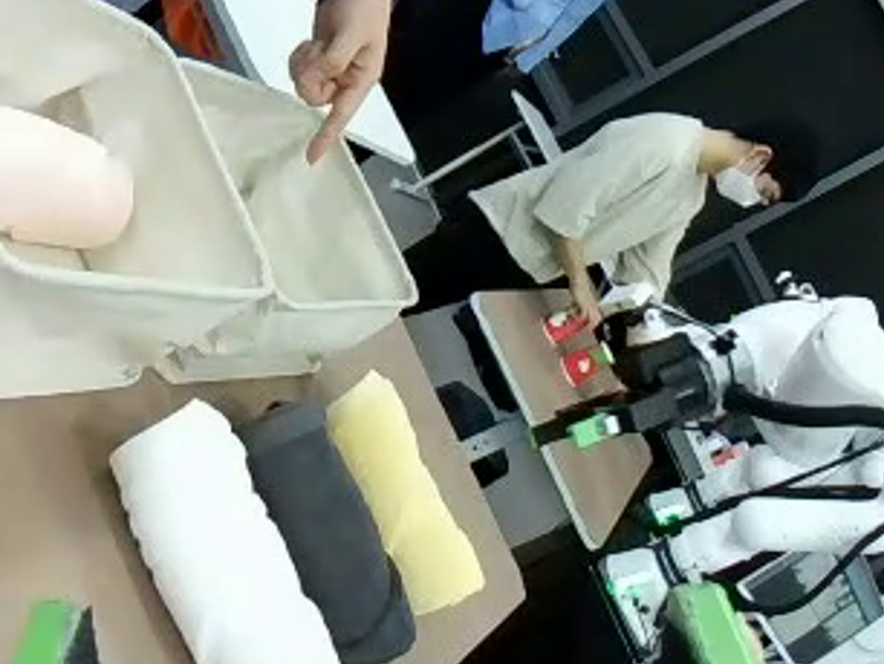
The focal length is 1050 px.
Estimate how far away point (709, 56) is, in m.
4.211
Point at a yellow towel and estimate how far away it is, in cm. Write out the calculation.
Location: (365, 420)
Edge pixels: (353, 388), (454, 602)
Span in the image = √((454 − 353)² + (602 − 388)²) = 237 px
Real span ≈ 21.0 cm
Depth = focal length × real span ÷ span in the image = 1050 × 21.0 ÷ 237 = 93.0 cm
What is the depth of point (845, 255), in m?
3.988
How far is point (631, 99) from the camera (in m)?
4.360
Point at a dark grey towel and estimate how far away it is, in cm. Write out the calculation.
Location: (301, 477)
Edge pixels: (271, 412), (388, 660)
Span in the image = √((388 − 271)² + (660 − 412)²) = 274 px
Real span ≈ 20.1 cm
Depth = focal length × real span ÷ span in the image = 1050 × 20.1 ÷ 274 = 77.0 cm
